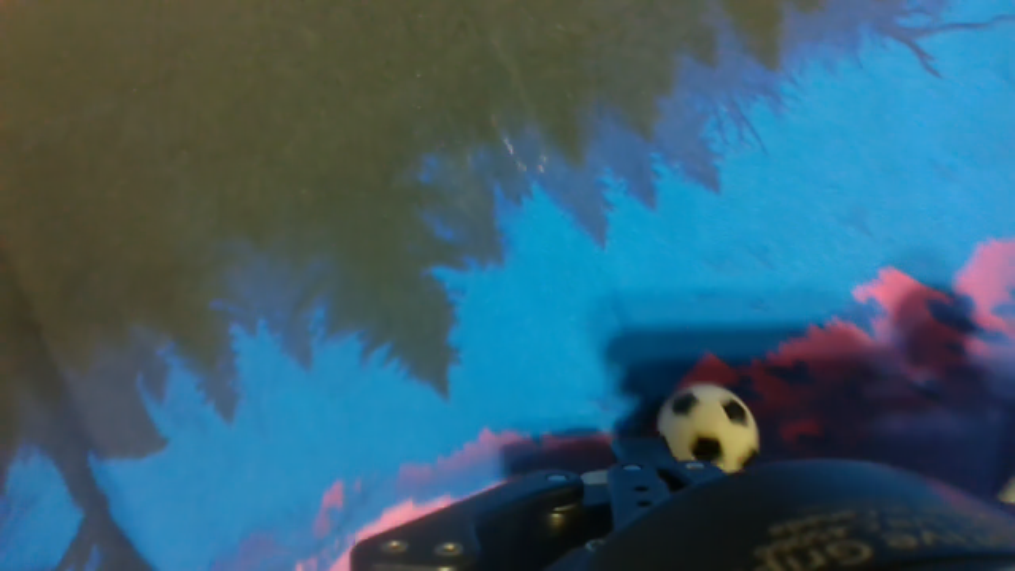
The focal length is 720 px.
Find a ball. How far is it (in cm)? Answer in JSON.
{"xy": [706, 422], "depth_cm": 25.5}
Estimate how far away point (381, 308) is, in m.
0.292
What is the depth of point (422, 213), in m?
0.289
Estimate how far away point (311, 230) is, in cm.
29.2
